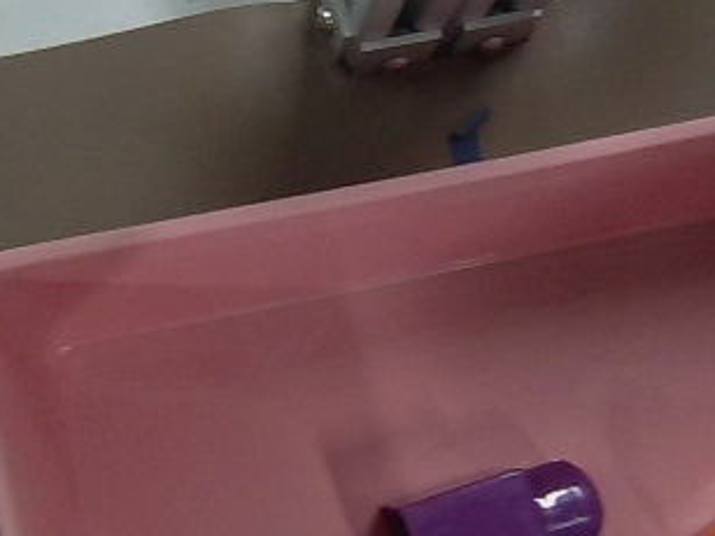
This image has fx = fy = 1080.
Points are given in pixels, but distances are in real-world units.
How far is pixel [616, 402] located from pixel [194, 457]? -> ~14.2cm.
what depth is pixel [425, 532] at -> ~33.6cm.
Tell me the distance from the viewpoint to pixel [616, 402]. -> ~37.3cm.
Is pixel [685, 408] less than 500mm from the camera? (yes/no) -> Yes.
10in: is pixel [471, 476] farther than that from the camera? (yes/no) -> Yes.
